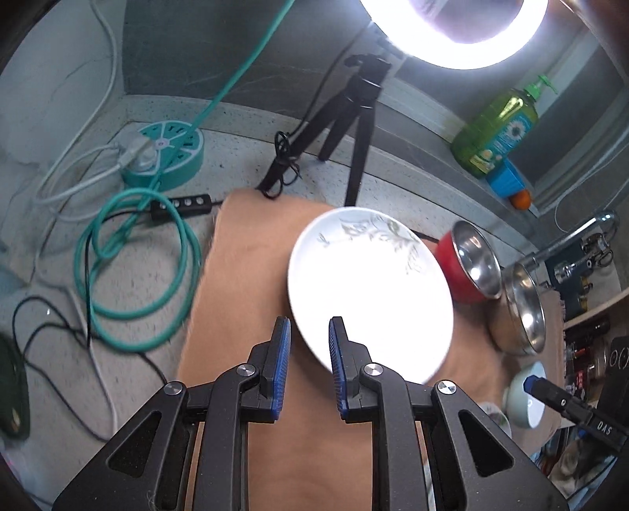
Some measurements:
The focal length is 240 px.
[INFO] camera depth of the white plate near 370,291: 23.1 centimeters
[INFO] camera depth of the point at 304,439: 15.3 centimeters
[INFO] camera depth of the point at 221,308: 17.4 centimeters
[INFO] camera depth of the point at 346,109: 19.0 centimeters
[INFO] camera depth of the point at 458,223: 26.5 centimeters
